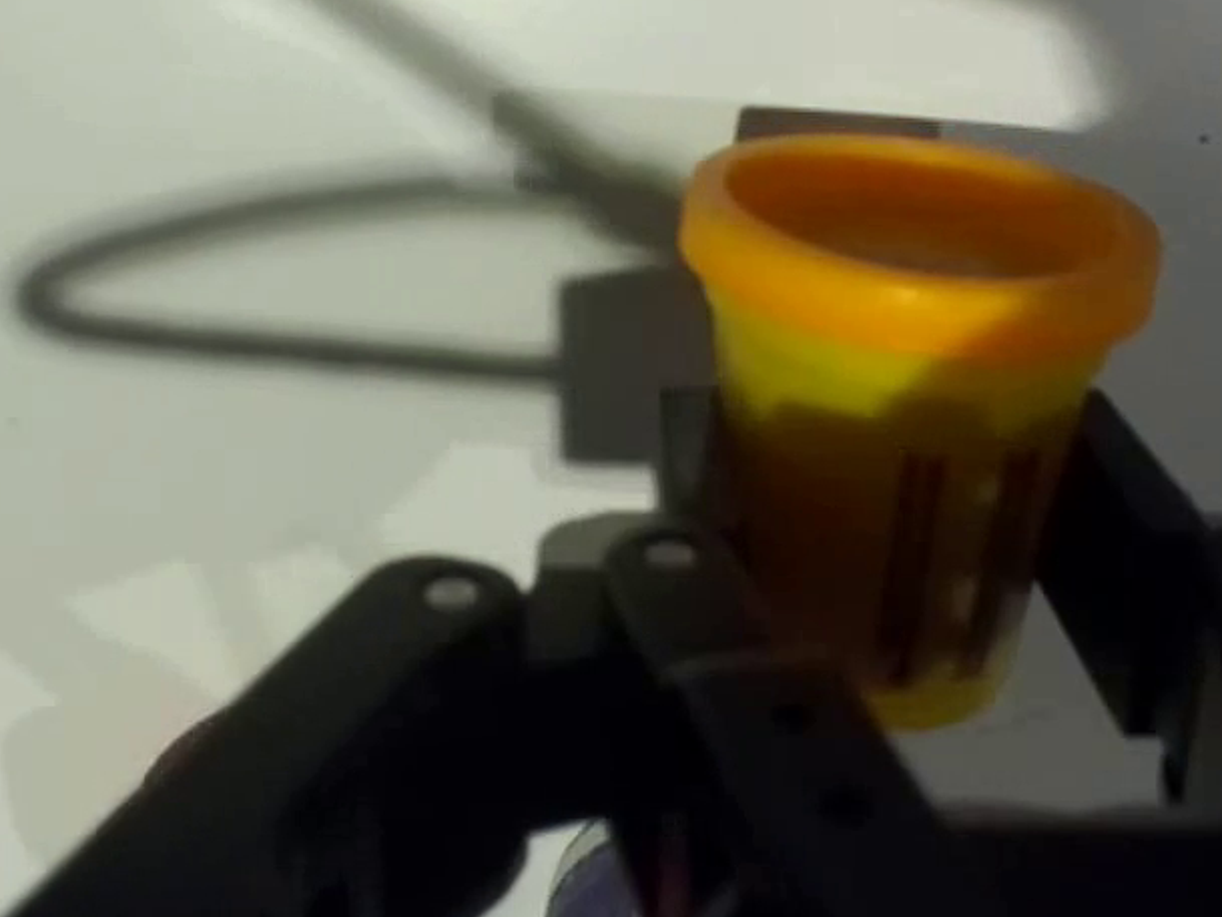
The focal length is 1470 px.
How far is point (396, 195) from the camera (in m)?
0.199
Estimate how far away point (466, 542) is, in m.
0.217
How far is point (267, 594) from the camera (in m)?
0.221
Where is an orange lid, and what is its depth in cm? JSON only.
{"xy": [1006, 249], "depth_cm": 17.4}
